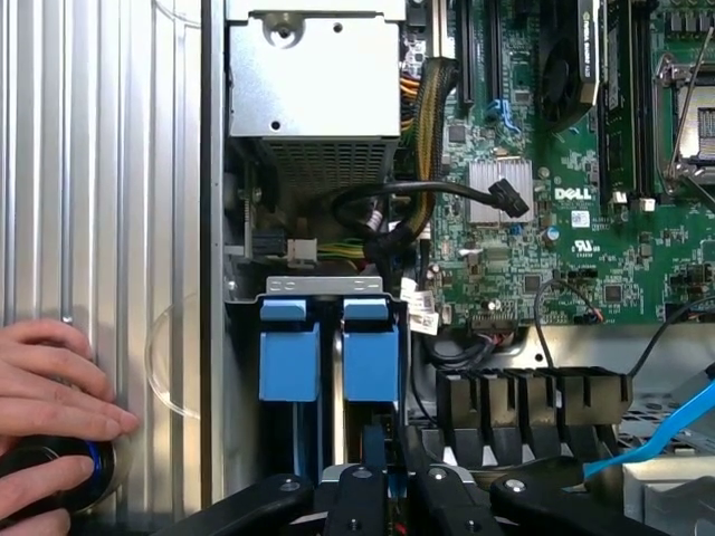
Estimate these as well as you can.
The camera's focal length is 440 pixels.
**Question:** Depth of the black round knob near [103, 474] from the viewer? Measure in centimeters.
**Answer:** roughly 29.6cm

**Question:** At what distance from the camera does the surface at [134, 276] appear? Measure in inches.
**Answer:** roughly 13.0in

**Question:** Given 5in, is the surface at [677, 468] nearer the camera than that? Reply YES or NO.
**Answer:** NO

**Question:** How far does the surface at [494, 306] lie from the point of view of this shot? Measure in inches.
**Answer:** roughly 12.2in

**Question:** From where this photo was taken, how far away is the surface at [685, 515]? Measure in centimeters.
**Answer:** roughly 20.0cm

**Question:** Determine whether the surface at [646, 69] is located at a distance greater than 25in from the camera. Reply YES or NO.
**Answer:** NO

